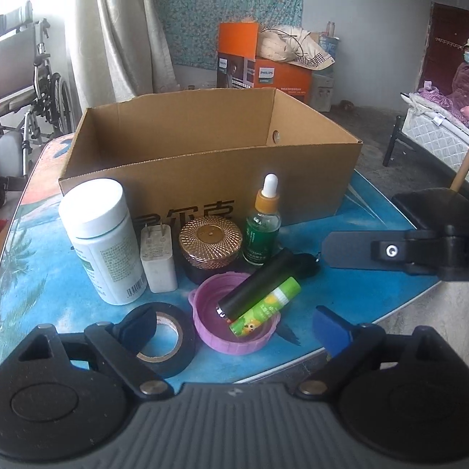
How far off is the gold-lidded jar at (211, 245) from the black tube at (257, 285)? 54 millimeters.
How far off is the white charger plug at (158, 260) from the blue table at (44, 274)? 158 millimeters.
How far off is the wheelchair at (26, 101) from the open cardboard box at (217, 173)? 1260 millimeters.
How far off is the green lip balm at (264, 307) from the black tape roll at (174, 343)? 82 millimeters.
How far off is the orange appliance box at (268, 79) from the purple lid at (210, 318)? 1479 millimeters.
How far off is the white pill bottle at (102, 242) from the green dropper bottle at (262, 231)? 141 millimeters.
